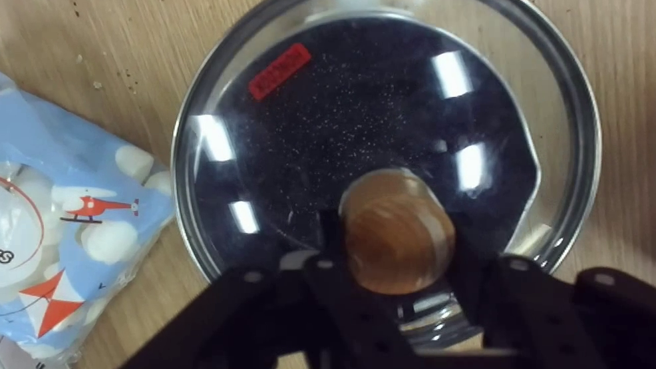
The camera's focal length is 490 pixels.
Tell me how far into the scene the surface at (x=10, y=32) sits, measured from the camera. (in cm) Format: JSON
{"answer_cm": 28}

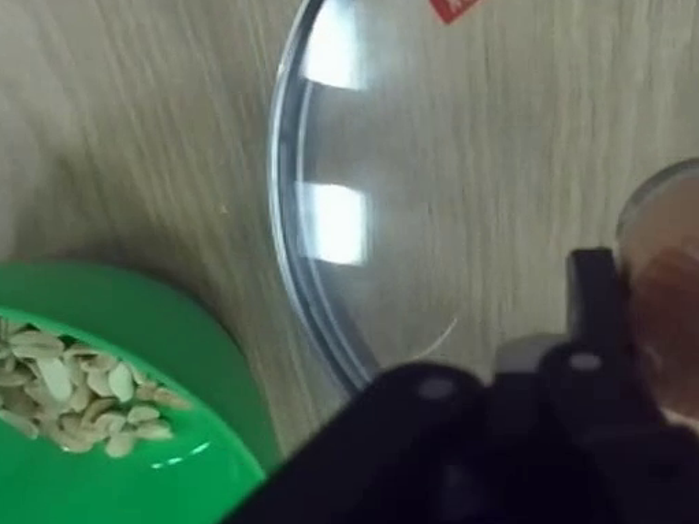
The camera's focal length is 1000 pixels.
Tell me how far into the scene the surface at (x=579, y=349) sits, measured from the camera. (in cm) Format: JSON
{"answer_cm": 13}

